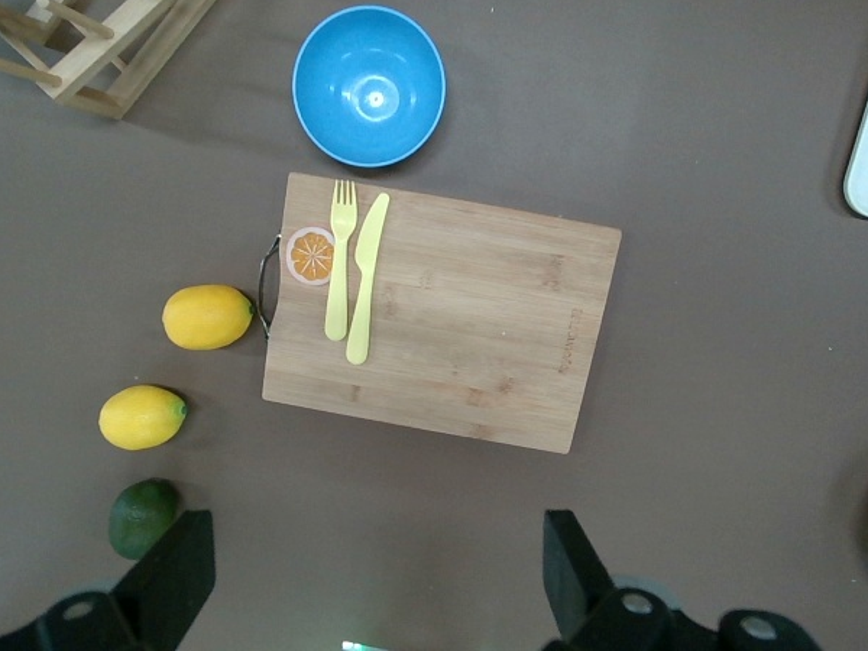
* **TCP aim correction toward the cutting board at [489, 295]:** 8.3 cm to the right; 4.2 cm up
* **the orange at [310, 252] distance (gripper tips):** 41.9 cm
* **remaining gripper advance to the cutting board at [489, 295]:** 40.0 cm
